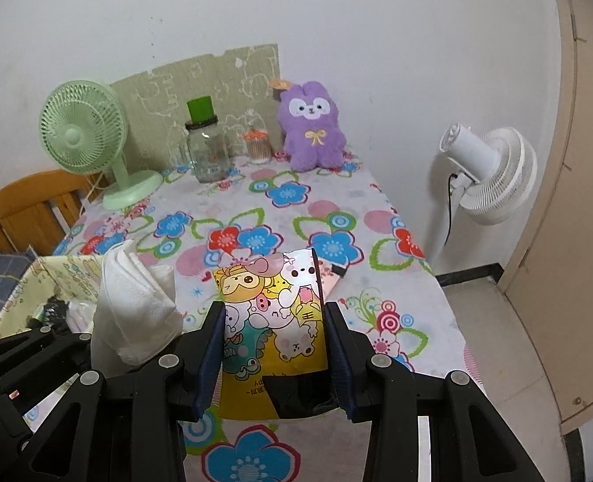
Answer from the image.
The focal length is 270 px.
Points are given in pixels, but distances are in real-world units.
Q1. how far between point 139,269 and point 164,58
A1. 64.2 centimeters

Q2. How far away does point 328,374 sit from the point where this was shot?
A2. 9.4 centimeters

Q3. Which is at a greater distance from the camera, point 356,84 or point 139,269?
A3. point 356,84

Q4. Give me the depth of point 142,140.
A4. 61.3 centimeters

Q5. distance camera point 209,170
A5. 54.9 centimeters

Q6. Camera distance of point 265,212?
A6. 45.8 centimeters

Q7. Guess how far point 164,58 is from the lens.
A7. 48.8 centimeters

